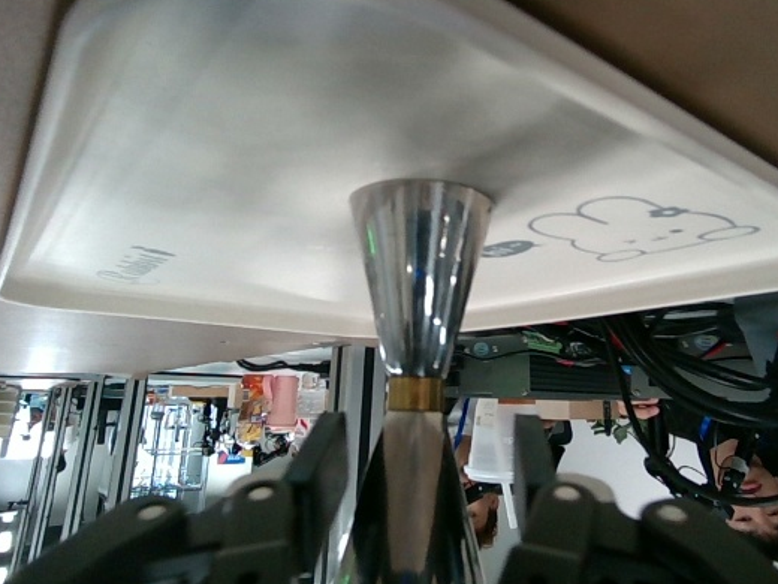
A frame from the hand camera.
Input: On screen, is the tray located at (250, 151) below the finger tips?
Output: no
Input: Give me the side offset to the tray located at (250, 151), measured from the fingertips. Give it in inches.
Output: 1.5 inches to the left
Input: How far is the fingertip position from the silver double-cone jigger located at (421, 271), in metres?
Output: 0.058 metres
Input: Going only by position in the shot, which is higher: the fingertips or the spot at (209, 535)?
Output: the fingertips
